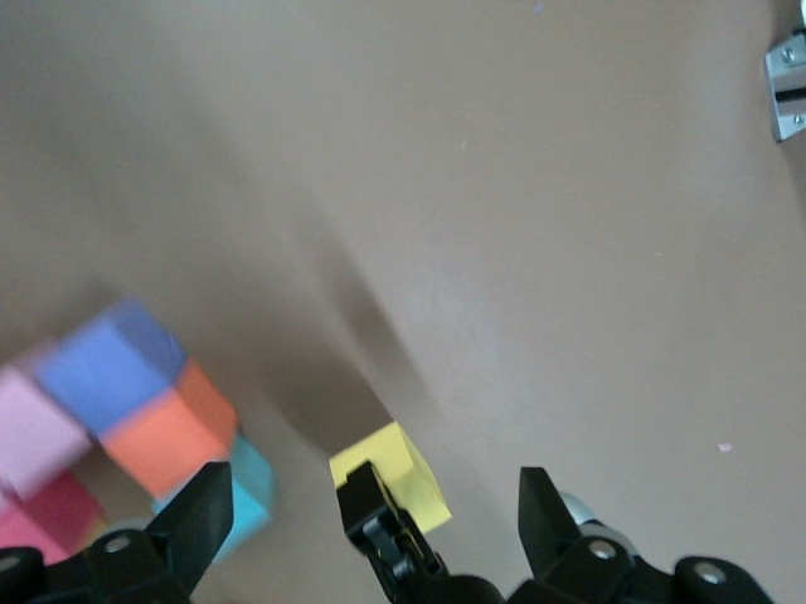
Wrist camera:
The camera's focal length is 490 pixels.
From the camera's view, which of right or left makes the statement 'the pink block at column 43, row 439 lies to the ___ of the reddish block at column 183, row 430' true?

Left.

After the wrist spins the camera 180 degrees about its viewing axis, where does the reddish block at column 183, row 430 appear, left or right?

Right.

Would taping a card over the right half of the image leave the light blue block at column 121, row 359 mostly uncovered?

Yes.

